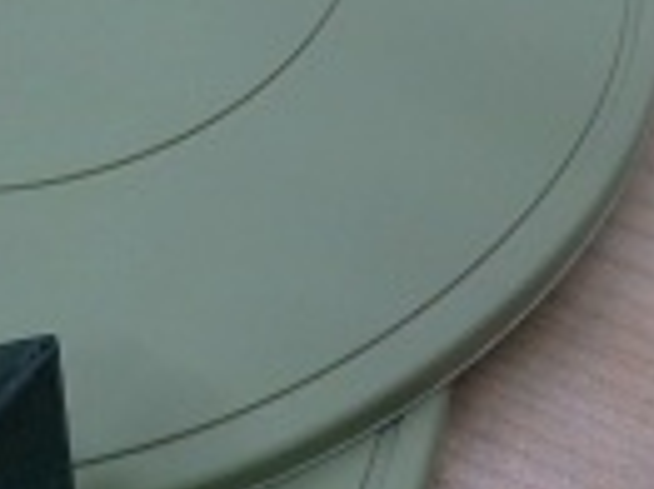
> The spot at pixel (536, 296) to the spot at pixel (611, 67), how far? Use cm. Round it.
3cm
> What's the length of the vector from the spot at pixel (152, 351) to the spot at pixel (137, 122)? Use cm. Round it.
3cm
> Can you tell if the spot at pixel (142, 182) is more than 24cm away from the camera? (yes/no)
No
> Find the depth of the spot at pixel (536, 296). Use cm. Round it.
10cm
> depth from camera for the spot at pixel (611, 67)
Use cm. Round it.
11cm
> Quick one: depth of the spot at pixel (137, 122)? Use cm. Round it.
11cm
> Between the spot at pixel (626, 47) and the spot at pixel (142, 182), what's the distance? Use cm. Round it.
5cm
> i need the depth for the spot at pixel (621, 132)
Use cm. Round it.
11cm
